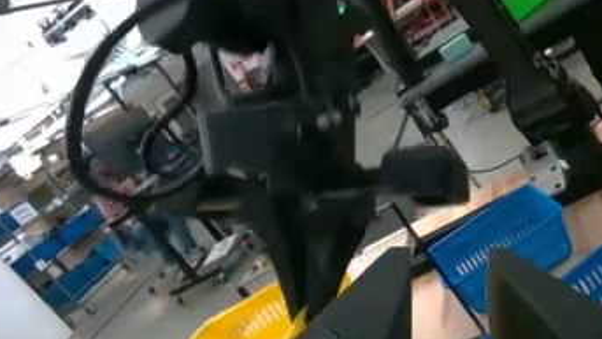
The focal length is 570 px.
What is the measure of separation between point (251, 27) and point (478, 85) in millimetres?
803

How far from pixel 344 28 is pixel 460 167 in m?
0.115

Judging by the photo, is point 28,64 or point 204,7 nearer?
point 204,7

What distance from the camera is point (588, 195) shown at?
65.2 cm

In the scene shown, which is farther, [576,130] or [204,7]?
[576,130]

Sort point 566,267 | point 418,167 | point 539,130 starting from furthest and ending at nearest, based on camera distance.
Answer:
1. point 539,130
2. point 566,267
3. point 418,167

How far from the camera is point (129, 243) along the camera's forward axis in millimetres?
5165

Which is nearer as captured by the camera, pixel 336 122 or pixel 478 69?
pixel 336 122

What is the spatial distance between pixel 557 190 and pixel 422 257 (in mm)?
209

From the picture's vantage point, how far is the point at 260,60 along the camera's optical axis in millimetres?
339

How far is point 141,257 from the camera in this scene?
521.7 centimetres

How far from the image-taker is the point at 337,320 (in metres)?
0.075

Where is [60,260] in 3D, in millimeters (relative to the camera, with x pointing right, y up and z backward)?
(-1970, -764, -5120)

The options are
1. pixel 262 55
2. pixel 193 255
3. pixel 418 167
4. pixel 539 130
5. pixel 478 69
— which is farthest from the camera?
pixel 193 255

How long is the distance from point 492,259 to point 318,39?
0.850ft

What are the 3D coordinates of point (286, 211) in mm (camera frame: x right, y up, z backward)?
(-7, -24, -331)

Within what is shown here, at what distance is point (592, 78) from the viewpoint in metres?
1.013

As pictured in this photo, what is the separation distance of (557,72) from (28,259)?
16.926ft

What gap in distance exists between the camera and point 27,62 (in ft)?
16.541

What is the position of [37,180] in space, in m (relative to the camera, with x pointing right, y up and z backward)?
(-2.146, -0.089, -5.126)

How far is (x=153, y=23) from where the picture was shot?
30.8cm

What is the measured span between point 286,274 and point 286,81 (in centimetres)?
11.1

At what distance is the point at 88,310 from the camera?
5462 mm
